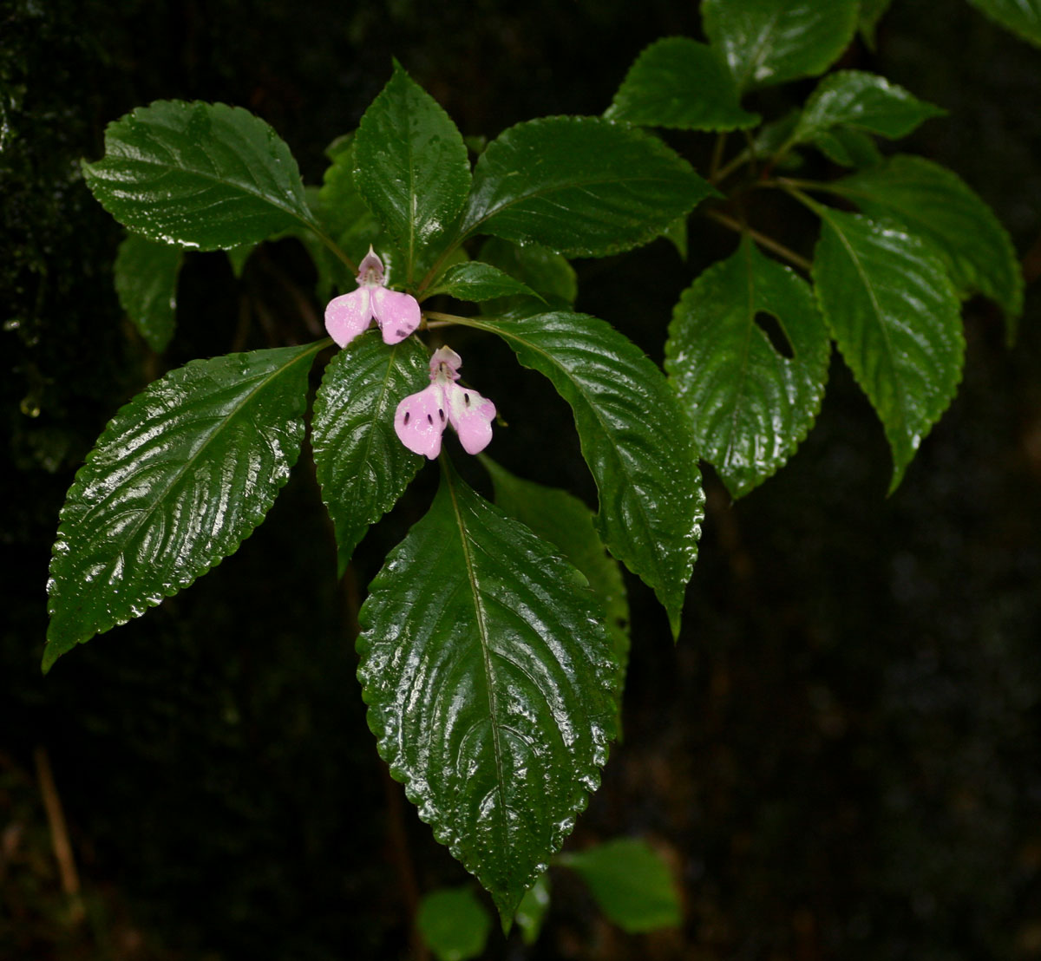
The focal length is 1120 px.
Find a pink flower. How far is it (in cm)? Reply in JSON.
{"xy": [444, 410], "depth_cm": 24.3}
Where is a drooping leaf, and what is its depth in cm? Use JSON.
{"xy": [486, 686], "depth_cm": 23.7}
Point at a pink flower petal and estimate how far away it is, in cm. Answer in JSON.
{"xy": [422, 421], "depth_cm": 23.8}
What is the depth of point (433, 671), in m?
0.239
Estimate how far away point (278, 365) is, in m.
0.255
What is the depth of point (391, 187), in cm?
25.5
